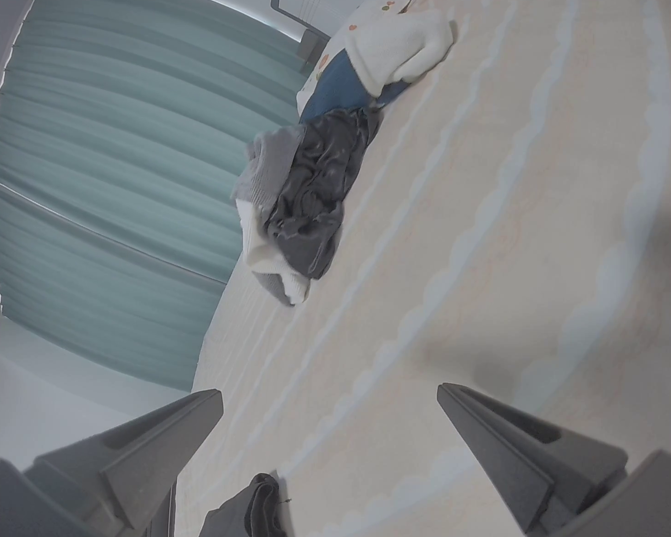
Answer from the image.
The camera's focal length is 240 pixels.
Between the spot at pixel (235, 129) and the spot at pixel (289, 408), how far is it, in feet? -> 5.0 ft.
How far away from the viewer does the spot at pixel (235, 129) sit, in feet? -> 4.1 ft.
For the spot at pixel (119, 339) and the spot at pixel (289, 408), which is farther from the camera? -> The spot at pixel (119, 339).
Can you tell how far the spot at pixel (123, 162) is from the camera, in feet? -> 3.6 ft.
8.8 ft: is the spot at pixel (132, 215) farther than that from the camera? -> No.
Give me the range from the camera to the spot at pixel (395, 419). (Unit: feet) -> 0.4 ft.
